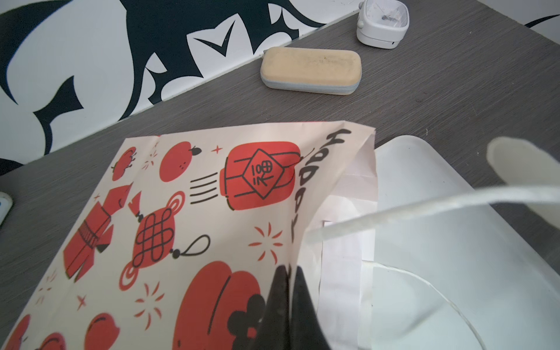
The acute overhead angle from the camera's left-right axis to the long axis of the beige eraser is 13°.
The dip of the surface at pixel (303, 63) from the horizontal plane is 12°.
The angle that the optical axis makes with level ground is 66°.
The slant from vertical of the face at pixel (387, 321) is 89°.
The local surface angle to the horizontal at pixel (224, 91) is 0°.
